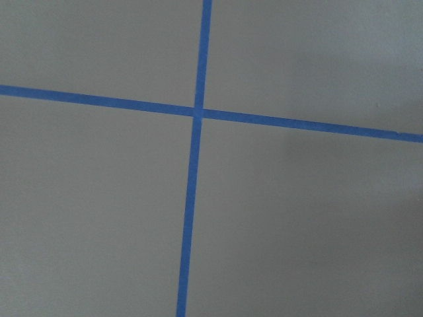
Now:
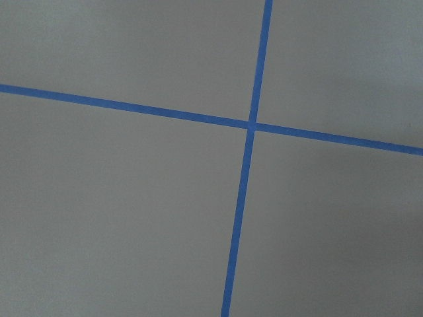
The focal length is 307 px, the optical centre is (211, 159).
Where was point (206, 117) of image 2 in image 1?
[142, 105]
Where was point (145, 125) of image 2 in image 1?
[67, 117]
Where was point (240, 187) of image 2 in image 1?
[188, 185]
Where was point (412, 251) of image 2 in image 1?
[383, 245]
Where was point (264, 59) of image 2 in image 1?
[208, 33]
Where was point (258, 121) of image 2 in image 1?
[205, 106]
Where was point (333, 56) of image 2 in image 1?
[289, 27]
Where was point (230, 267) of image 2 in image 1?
[181, 278]
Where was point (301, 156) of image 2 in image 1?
[257, 146]
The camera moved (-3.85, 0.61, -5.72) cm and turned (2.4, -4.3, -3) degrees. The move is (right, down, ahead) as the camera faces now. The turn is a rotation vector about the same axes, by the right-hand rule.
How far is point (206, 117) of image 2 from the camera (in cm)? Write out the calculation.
Same point in image 1: (142, 105)
Lens distortion: small
Without the rotation = (142, 105) rotated by (-2.4, 4.3, 3) degrees = (169, 116)
Disparity in x = 169 − 206 = -37 px
Pixels from centre = 169 − 211 = -42 px
Depth = (focal length × move right − pixels from centre × move ahead) ÷ disparity = (307 × (-3.85) − (-42) × (-5.72)) ÷ (-37) = (-1181.95 − 240.24) ÷ (-37) = -1422.19 ÷ (-37) = 38.4 cm
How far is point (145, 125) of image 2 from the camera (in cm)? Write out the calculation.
Same point in image 1: (67, 117)
Lens distortion: small
Without the rotation = (67, 117) rotated by (-2.4, 4.3, 3) degrees = (97, 125)
Disparity in x = 97 − 145 = -48 px
Pixels from centre = 97 − 211 = -114 px
Depth = (focal length × move right − pixels from centre × move ahead) ÷ disparity = (307 × (-3.85) − (-114) × (-5.72)) ÷ (-48) = (-1181.95 − 652.08) ÷ (-48) = -1834.03 ÷ (-48) = 38.2 cm
